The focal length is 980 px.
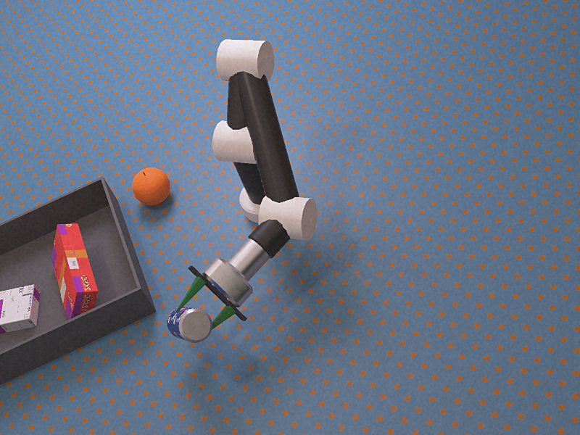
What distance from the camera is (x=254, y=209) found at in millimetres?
1788

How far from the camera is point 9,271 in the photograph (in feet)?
6.201

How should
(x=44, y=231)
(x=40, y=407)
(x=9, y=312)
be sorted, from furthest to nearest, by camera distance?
1. (x=44, y=231)
2. (x=9, y=312)
3. (x=40, y=407)

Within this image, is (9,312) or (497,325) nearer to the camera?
(497,325)

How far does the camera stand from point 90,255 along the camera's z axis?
6.110 ft

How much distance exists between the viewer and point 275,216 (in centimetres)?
161.2

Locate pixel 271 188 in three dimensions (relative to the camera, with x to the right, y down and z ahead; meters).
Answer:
(-0.031, -0.049, 1.627)

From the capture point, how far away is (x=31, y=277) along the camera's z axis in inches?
73.48

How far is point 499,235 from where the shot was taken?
1659 mm

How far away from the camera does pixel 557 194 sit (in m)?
1.682

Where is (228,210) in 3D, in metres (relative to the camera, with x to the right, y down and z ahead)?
(-0.117, -0.013, 1.850)

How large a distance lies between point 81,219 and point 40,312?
0.707 ft

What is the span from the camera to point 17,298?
180.5 centimetres

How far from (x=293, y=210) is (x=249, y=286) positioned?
0.470ft

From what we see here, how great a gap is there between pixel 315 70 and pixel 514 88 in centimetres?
41.6

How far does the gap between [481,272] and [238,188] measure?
51.1 cm

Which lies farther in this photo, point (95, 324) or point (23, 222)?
point (23, 222)

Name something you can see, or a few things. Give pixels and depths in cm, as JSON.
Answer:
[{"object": "box", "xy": [73, 271], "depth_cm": 172.2}]
